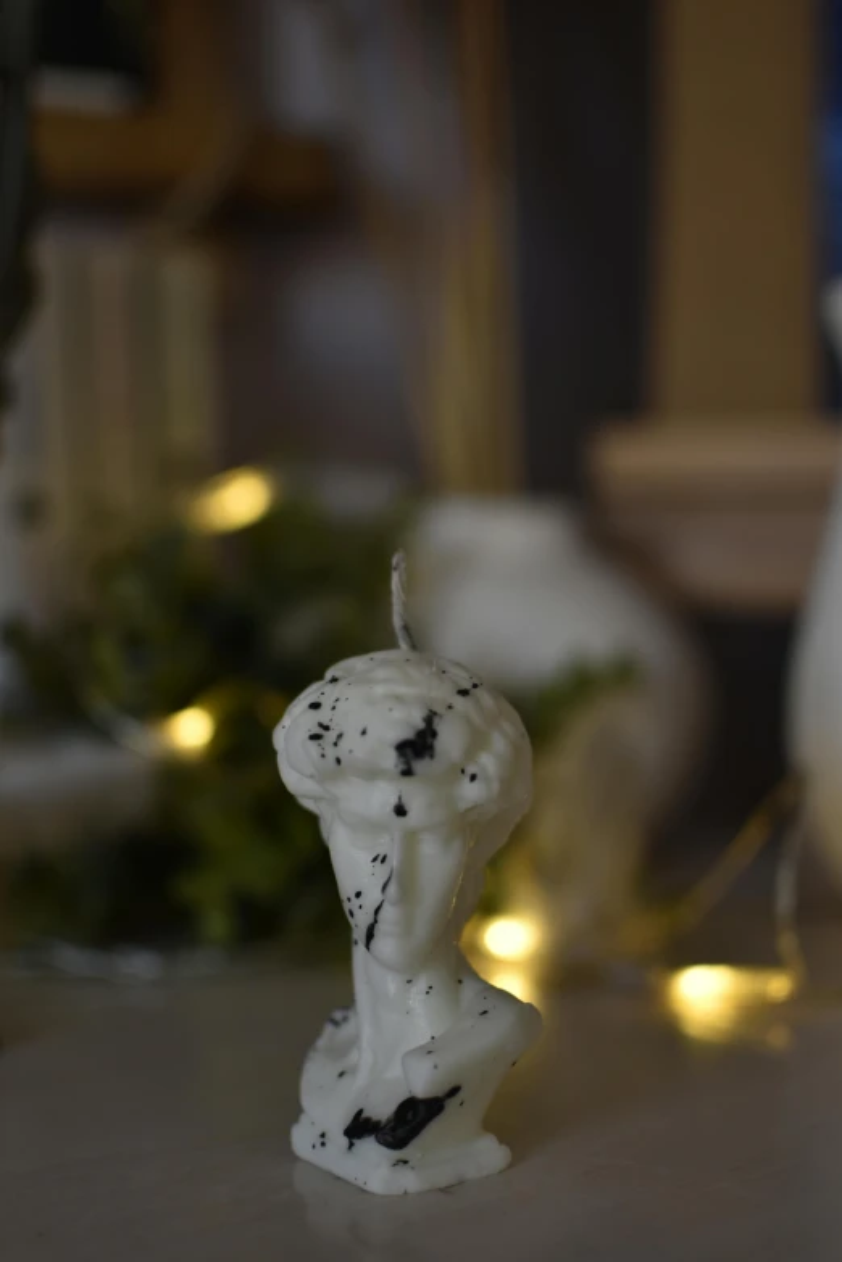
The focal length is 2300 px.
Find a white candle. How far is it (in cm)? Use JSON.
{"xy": [410, 911], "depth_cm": 37.1}
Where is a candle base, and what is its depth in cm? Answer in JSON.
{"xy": [395, 1162], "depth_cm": 37.9}
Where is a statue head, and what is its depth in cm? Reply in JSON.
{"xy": [407, 793], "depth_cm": 36.5}
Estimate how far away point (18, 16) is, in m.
0.439
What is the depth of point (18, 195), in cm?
44.7
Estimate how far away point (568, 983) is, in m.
0.501
